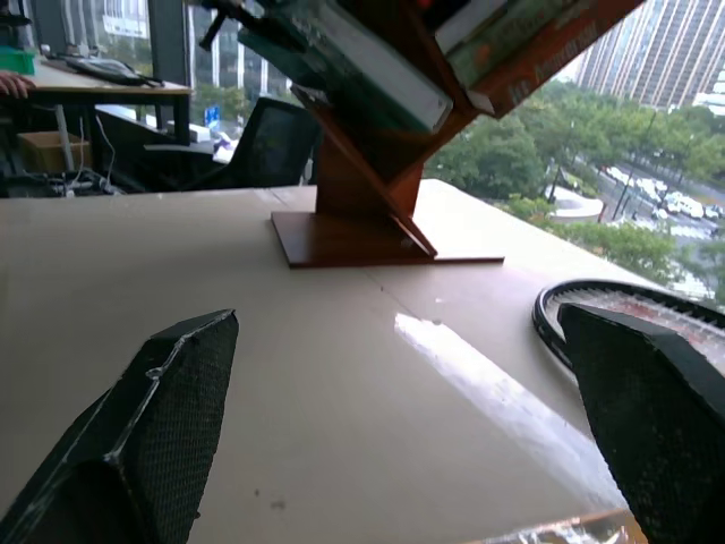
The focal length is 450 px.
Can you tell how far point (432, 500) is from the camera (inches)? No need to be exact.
10 in

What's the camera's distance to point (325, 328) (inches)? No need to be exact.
16 in

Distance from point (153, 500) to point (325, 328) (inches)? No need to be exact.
13 in

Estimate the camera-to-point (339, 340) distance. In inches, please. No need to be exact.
15 in

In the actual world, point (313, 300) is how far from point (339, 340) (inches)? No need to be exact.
3 in

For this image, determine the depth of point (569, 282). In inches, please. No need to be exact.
20 in

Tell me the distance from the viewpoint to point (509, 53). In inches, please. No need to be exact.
16 in

